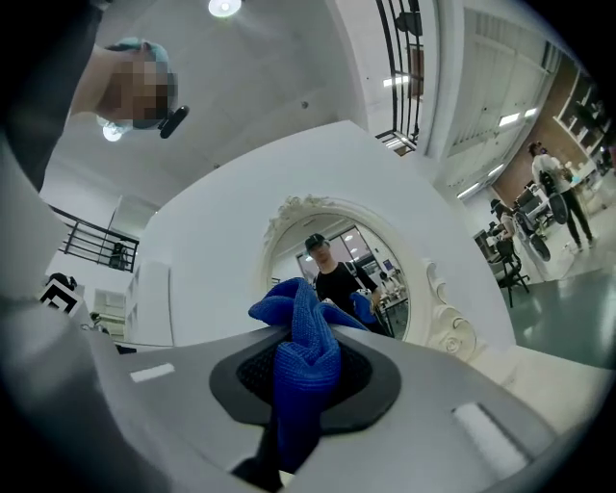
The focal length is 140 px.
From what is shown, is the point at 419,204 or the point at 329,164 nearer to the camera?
the point at 419,204

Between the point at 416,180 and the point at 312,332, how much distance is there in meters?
0.622

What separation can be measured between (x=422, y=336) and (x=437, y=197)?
45.1 cm

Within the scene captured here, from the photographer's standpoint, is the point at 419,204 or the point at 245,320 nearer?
the point at 419,204

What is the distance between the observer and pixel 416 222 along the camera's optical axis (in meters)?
0.394

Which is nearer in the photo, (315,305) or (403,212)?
(315,305)

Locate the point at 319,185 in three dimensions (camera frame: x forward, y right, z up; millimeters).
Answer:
(572, 49, 270)

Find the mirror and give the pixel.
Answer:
(337, 266)

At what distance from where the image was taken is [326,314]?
9.9 centimetres

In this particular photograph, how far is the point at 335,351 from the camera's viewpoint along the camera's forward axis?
0.220 ft

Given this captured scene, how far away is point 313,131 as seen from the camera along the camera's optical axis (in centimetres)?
73.1

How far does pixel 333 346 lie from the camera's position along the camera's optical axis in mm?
71

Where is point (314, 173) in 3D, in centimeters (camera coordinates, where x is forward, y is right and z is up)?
(60.4, 3.1, 34.2)

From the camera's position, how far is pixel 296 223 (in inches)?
22.27

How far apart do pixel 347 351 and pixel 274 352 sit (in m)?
0.040

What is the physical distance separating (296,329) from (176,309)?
1156 millimetres

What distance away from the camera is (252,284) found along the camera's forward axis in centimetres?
52.4

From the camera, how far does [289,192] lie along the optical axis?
0.619m
